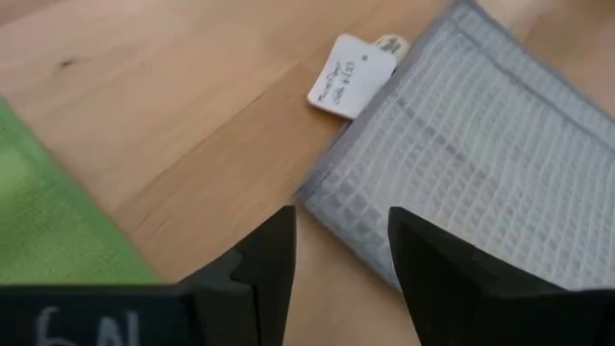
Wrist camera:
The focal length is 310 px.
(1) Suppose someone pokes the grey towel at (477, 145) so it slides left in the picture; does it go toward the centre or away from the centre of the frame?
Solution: Toward the centre
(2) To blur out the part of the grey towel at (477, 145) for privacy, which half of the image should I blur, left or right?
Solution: Right
